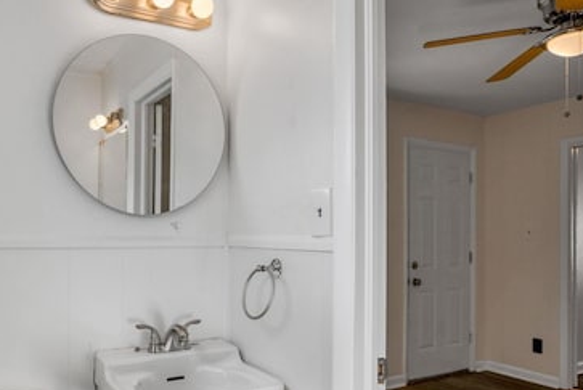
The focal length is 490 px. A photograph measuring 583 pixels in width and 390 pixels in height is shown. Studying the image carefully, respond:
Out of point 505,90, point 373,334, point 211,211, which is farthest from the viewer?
point 505,90

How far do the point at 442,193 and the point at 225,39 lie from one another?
3.11 meters

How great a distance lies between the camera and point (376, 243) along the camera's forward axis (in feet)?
4.37

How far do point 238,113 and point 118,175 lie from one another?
20.0 inches

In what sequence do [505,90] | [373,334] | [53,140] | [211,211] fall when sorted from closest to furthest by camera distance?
[373,334] → [53,140] → [211,211] → [505,90]

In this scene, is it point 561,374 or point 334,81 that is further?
point 561,374

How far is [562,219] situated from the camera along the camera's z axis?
435 cm

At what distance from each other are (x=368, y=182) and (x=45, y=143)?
1.05 meters

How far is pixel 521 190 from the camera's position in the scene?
464 centimetres

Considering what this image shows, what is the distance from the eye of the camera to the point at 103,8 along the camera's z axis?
1702mm

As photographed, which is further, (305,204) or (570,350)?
(570,350)

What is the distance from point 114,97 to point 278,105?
573 millimetres

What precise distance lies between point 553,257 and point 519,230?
35 cm

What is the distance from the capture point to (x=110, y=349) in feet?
5.26

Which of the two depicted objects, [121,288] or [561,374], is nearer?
[121,288]

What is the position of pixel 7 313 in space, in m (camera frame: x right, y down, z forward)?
(-0.91, 0.38, 1.43)

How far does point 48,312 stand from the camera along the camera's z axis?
1507 millimetres

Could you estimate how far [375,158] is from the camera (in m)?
1.36

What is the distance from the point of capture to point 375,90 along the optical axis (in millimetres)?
1376

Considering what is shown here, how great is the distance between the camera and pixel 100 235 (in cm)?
164

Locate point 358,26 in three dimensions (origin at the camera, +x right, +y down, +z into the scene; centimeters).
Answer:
(17, -44, 138)

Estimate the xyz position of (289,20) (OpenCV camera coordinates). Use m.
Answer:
(-0.02, -0.54, 1.62)

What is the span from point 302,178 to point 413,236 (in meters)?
3.03
